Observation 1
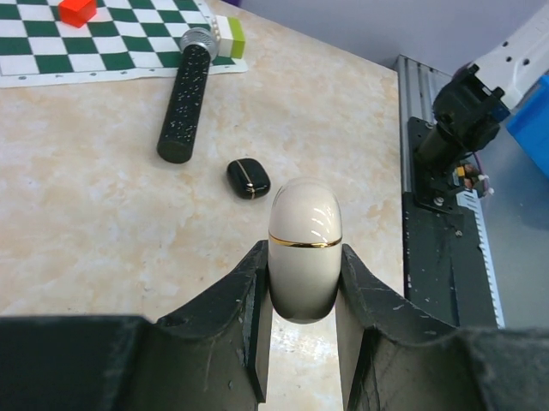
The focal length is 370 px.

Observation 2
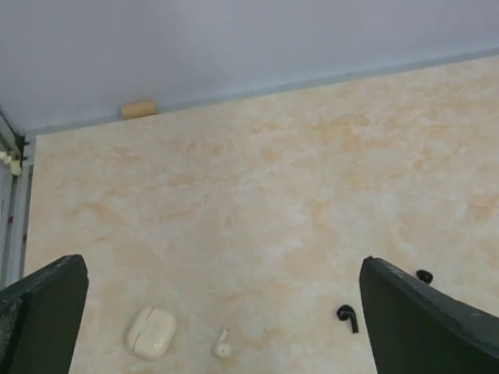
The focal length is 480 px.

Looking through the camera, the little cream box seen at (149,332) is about 50 cm away.
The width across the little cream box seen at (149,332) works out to 5 cm.
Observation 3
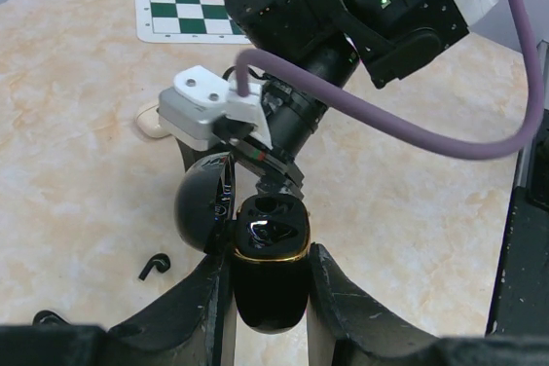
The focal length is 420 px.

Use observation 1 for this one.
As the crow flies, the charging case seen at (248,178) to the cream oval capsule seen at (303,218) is 33 cm.
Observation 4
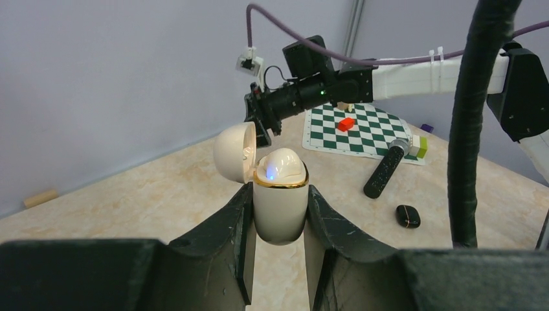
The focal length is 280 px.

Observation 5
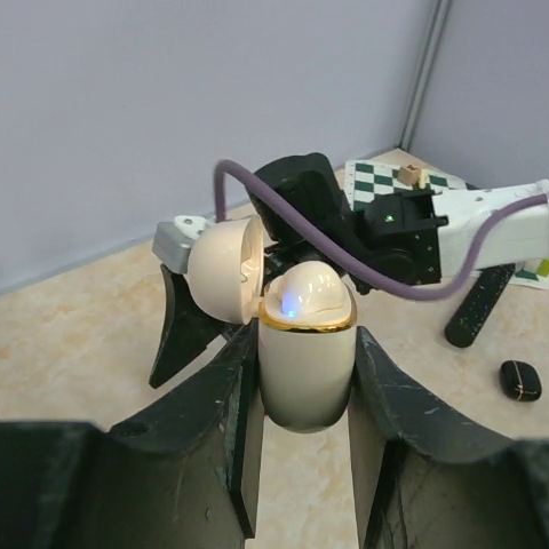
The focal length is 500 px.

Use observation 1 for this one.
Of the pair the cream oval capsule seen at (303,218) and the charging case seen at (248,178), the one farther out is the charging case.
